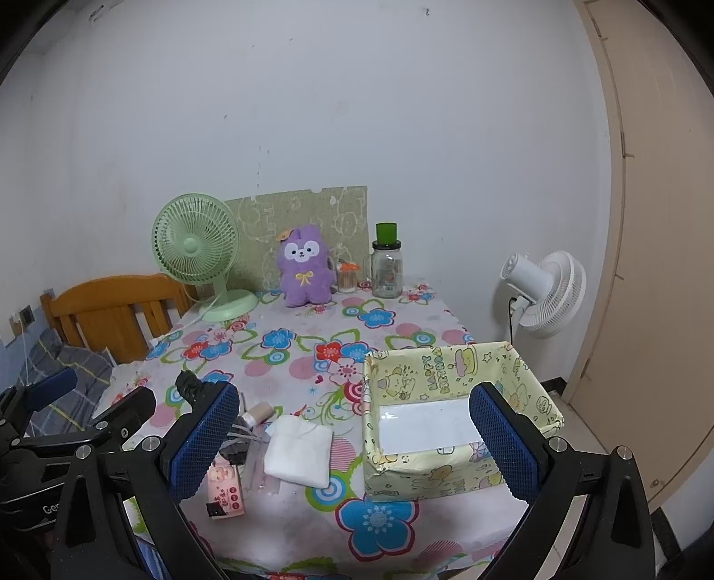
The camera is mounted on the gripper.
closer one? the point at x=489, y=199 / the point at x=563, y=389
The point at x=489, y=199
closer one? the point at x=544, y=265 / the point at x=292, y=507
The point at x=292, y=507
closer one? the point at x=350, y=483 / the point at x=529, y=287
The point at x=350, y=483
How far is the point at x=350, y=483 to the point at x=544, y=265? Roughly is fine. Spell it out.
Eighty-three centimetres
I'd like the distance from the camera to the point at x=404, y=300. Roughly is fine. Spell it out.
Seventy centimetres
